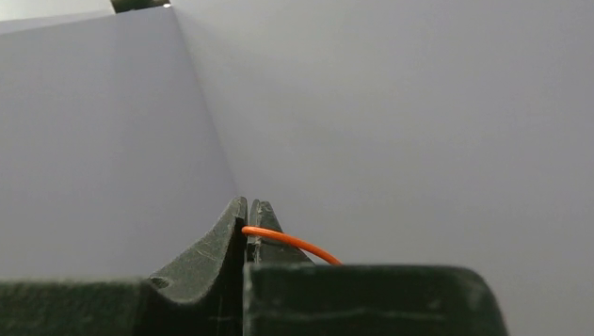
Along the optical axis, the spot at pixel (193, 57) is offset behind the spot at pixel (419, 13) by 13.0 inches.
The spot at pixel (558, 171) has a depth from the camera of 22.3 inches.
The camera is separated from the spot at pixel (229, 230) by 4.3 inches.
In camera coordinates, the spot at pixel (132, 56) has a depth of 32.2 inches.
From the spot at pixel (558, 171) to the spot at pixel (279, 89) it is 18.7 inches.
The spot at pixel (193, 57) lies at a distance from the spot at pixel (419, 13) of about 20.8 inches.
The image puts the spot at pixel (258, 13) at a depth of 29.8 inches.
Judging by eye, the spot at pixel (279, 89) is 31.4 inches from the camera.
